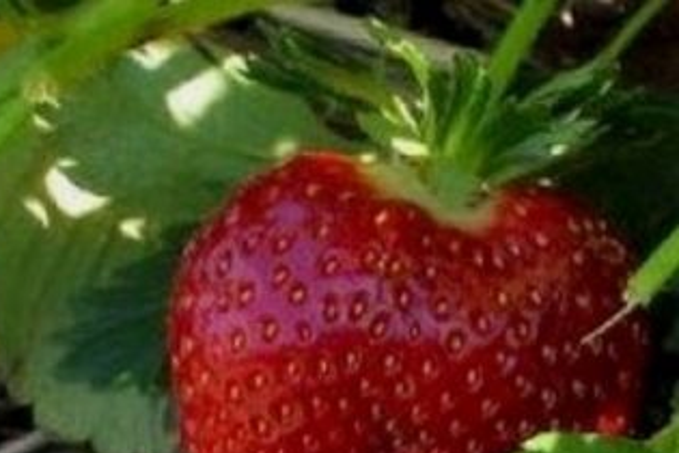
I want to know how far the ripe red strawberry near (x=384, y=365) is from the camera. [cm] Round it. Answer: Around 55 centimetres.
Work out how far the green leaf near (x=108, y=234) is from the green sepal near (x=449, y=111). [cm] Round it. Answer: Around 6 centimetres.
What is the true 3D distance from point (x=578, y=24) to the ripe red strawberry near (x=384, y=365) in cm? Round it. Answer: Around 8 centimetres.
In three-dimensional space, how far apart are point (x=673, y=108) and point (x=369, y=413) in cm? Round it. Answer: Around 5 centimetres.
